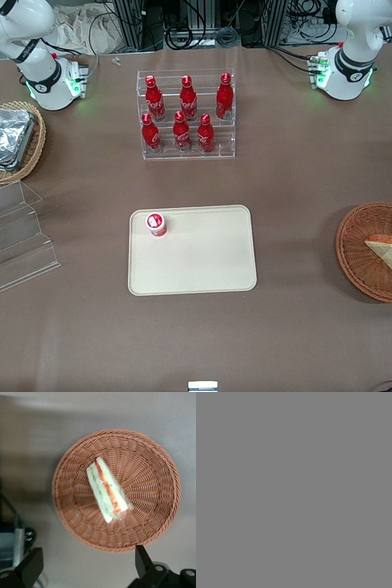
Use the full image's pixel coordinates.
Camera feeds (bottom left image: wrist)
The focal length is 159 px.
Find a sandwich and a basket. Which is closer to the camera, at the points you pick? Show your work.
Sandwich: at (107, 490), depth ~ 31.6 cm
Basket: at (161, 461), depth ~ 34.7 cm
Compare the depths: 31.6 < 34.7
Closer: sandwich
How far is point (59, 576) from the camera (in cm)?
49.4
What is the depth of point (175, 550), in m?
0.454
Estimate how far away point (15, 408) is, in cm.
37.2
